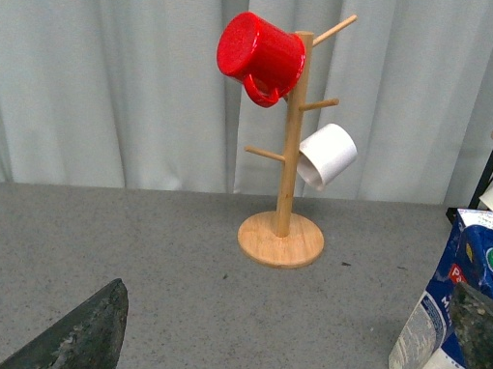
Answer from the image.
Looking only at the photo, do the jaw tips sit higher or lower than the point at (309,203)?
lower
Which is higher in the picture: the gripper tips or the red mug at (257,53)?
the red mug at (257,53)
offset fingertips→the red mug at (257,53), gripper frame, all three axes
left: 0.2 centimeters / up: 2.3 centimeters / forward: 33.0 centimeters
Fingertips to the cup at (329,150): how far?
~42.8 centimeters
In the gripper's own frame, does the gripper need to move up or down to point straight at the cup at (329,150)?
down
